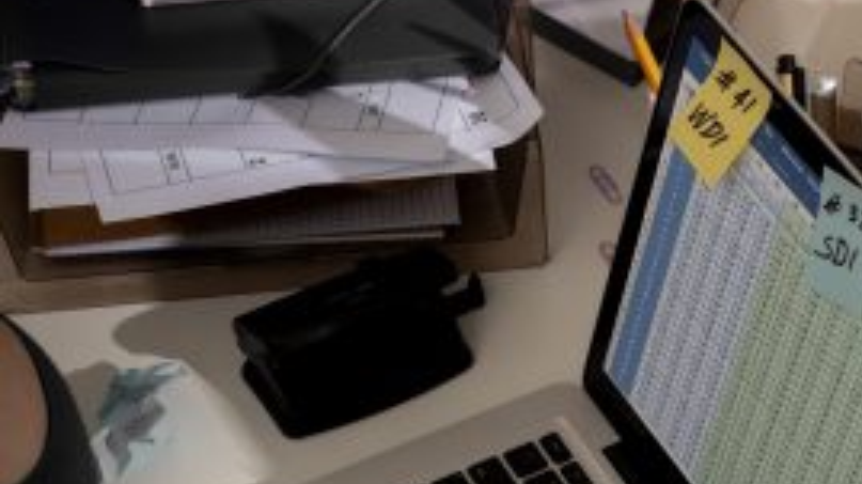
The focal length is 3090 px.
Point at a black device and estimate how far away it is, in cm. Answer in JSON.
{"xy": [360, 341], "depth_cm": 152.4}
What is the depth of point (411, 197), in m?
1.58
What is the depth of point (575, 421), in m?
1.51
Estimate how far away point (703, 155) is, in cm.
136.2
